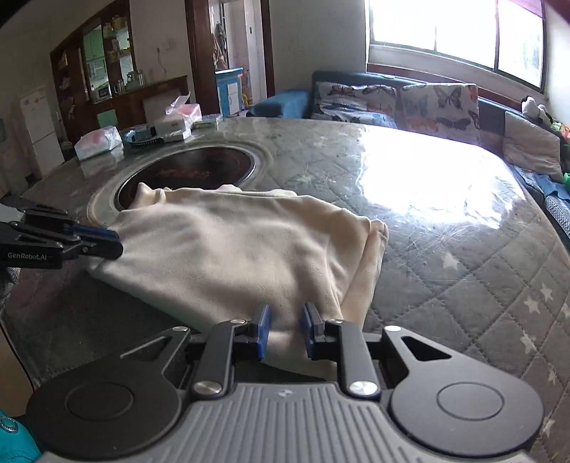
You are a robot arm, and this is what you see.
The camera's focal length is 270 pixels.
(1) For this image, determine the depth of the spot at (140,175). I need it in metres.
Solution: 0.421m
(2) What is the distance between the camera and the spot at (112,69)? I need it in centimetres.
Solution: 239.0cm
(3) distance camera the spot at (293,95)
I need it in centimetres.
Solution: 160.7cm
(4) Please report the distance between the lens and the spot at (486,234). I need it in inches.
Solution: 9.5in
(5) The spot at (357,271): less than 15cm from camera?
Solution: No
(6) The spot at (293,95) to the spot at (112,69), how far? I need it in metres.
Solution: 2.887m
